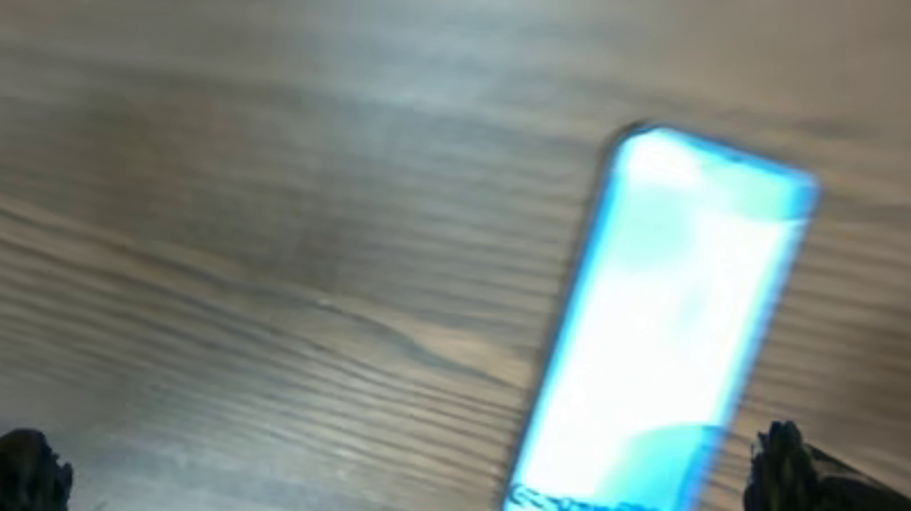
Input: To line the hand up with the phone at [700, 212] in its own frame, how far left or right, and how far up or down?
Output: Right by 103 mm; down by 43 mm
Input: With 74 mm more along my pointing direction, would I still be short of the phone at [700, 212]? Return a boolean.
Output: True
